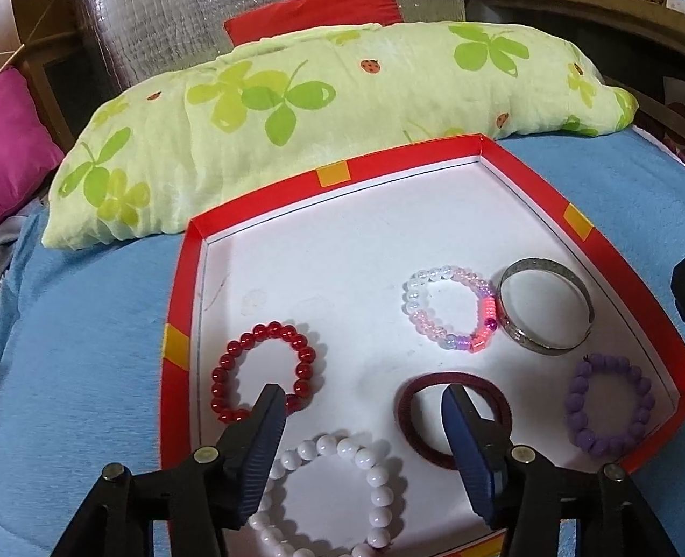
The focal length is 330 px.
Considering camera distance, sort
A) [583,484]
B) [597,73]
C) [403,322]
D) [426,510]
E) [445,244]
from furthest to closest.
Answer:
[597,73]
[445,244]
[403,322]
[426,510]
[583,484]

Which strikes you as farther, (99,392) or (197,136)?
(197,136)

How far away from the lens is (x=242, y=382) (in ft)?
0.563

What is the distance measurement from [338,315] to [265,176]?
0.180 meters

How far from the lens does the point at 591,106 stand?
0.918ft

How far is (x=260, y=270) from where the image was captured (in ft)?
0.756

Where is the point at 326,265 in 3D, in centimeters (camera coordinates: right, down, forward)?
(-1.0, -0.9, 21.8)

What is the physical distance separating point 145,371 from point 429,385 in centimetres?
18.9

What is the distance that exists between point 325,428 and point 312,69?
30.8 centimetres

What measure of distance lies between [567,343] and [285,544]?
0.172m

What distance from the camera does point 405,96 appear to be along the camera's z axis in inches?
10.91

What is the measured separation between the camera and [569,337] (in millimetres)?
146

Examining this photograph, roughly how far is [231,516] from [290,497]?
7.7cm

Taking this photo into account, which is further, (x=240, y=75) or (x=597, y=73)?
(x=597, y=73)

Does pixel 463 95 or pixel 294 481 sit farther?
pixel 463 95

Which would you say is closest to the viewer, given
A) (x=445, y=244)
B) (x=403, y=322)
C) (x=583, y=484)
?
(x=583, y=484)

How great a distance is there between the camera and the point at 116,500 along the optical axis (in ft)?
0.165

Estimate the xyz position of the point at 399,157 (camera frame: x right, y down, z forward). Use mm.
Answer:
(47, -103, 262)

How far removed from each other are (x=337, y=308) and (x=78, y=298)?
30.9 cm

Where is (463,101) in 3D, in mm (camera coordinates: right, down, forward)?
(113, -175, 274)

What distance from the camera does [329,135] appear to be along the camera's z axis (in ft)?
0.959

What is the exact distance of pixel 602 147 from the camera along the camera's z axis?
0.292 meters

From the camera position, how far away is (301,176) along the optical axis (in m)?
0.257
